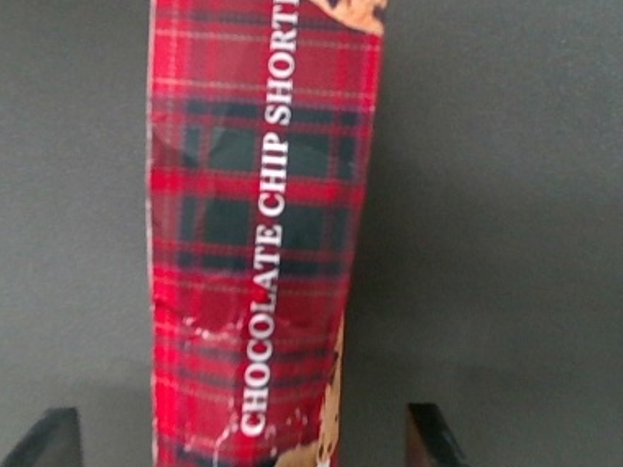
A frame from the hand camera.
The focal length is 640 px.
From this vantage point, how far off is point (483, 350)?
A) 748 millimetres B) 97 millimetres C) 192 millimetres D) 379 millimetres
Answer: C
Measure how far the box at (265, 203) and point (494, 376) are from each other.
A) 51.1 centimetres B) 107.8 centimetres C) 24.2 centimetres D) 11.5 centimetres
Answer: D
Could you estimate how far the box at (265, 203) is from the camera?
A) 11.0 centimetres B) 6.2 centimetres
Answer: A
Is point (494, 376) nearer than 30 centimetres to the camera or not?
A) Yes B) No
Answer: A
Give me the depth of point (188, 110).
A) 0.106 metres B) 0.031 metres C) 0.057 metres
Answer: A
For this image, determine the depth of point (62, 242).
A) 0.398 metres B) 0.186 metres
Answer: B
